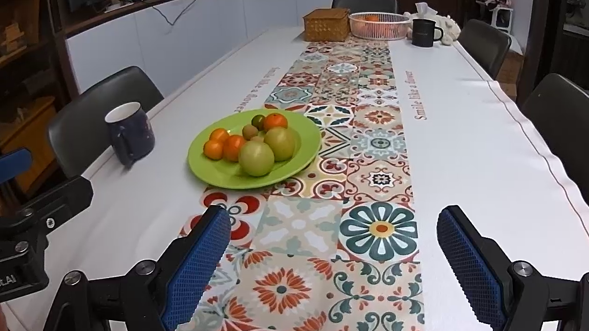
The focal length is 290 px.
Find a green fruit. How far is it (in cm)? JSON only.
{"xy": [255, 155], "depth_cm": 37.0}
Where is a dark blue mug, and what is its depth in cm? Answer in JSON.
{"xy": [132, 140], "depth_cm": 41.6}
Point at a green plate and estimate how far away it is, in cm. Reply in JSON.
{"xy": [224, 174], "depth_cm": 39.3}
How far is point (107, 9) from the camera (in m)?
1.064
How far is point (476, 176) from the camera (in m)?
0.392
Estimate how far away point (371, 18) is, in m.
1.140
